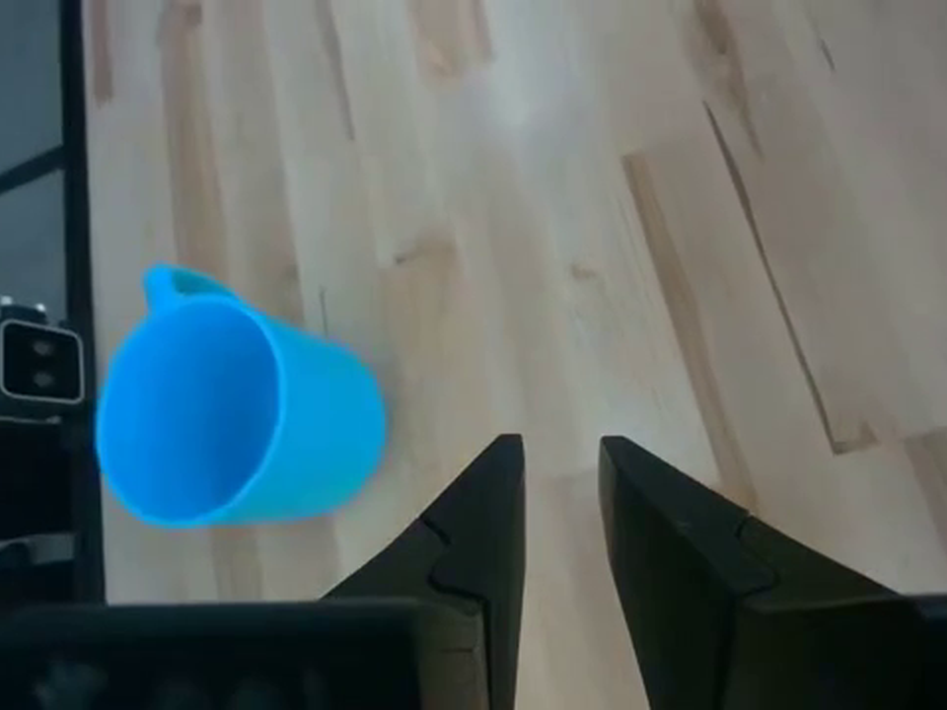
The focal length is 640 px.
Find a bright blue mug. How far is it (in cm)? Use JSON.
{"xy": [239, 403], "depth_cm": 30.2}
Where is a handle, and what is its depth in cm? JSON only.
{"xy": [170, 283], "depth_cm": 26.6}
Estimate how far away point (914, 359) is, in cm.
24.8
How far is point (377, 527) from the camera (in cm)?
29.9
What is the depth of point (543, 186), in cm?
31.1
